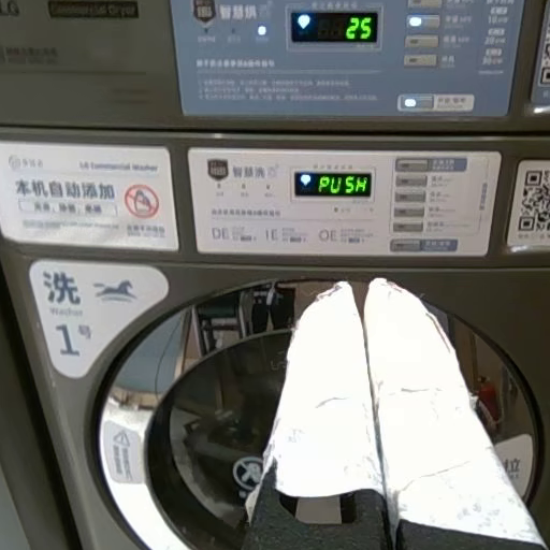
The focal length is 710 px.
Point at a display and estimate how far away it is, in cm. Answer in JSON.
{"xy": [317, 26], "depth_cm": 57.1}
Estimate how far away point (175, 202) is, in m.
0.668
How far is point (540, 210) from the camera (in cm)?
66.3
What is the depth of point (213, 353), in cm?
77.3
